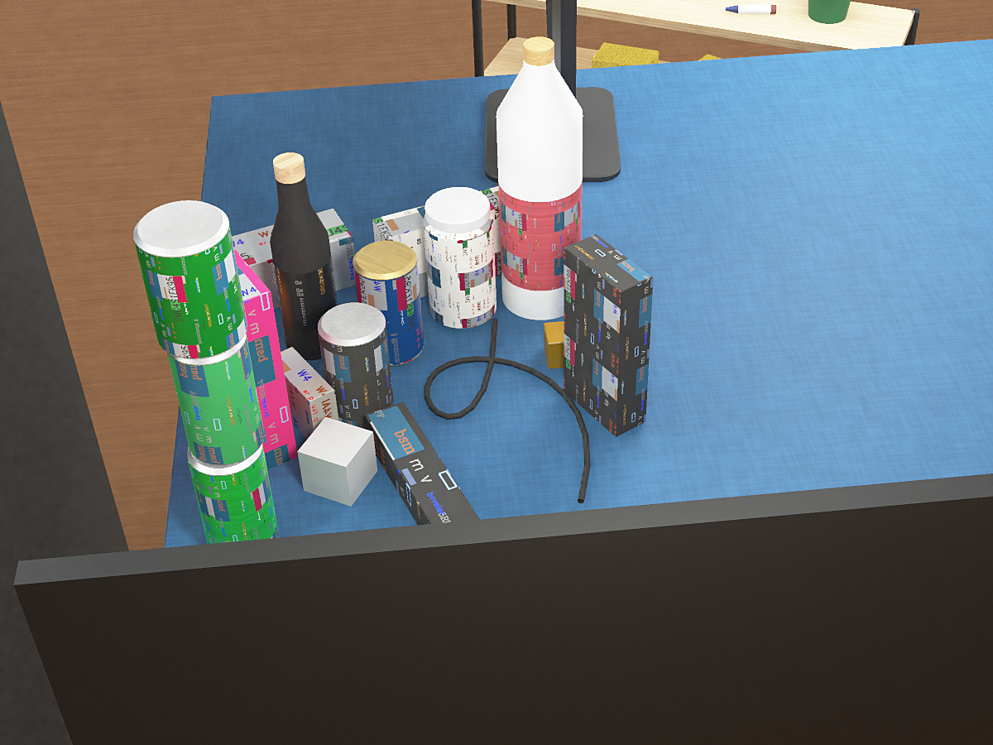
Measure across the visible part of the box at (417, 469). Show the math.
Physical size ≈ 5.1 cm
Endpoints: (394, 485), (439, 456)
Size in the image = √((439 - 394)² + (485 - 456)²) = 54 px
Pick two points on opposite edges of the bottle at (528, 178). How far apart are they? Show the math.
Physical size ≈ 8.5 cm
Endpoints: (498, 178), (581, 178)
Size in the image = 581 - 498 = 83 px
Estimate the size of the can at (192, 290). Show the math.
Physical size ≈ 12.5 cm
Endpoints: (175, 202), (206, 357)
Size in the image = √((206 - 175)² + (357 - 202)²) = 158 px
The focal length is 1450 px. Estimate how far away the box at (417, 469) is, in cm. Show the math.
Distance from the camera = focal length · physical size / size in the image = 1450 · 5.1 / 54 = 136.9 cm
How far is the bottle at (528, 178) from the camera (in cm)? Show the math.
Distance from the camera = focal length · physical size / size in the image = 1450 · 8.5 / 83 = 148.5 cm
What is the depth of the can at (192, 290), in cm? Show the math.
Distance from the camera = focal length · physical size / size in the image = 1450 · 12.5 / 158 = 114.7 cm
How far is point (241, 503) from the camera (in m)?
1.277
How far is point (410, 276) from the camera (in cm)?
147.0
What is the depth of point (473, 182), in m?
1.799
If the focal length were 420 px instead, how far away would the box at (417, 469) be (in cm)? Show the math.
Distance from the camera = focal length · physical size / size in the image = 420 · 5.1 / 54 = 39.7 cm
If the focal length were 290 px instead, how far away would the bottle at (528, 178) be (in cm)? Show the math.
Distance from the camera = focal length · physical size / size in the image = 290 · 8.5 / 83 = 29.7 cm
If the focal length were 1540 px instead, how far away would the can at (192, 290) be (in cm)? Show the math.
Distance from the camera = focal length · physical size / size in the image = 1540 · 12.5 / 158 = 121.8 cm
